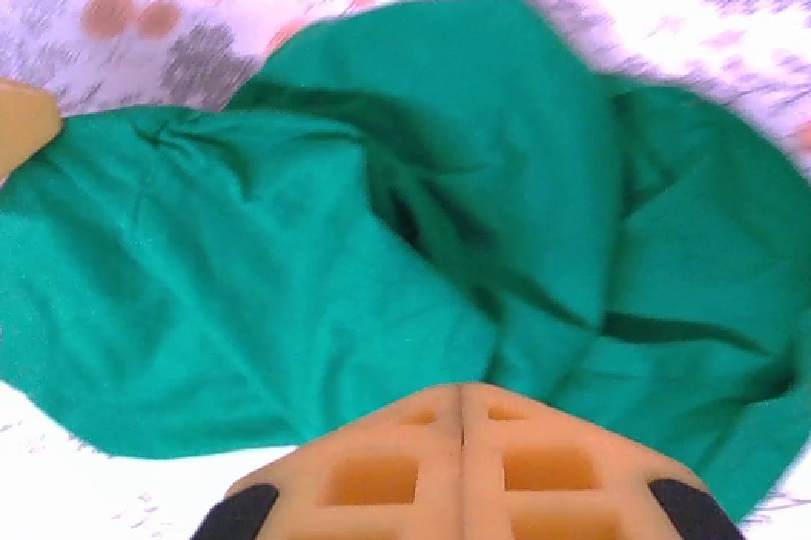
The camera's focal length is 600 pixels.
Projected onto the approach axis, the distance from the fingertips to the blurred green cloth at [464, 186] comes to 0.20 meters.
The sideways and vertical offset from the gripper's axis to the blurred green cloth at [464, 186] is 0.01 meters to the right and 0.06 meters down.
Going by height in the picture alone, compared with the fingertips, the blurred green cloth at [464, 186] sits higher.
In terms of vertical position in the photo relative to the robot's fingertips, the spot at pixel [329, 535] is further down.
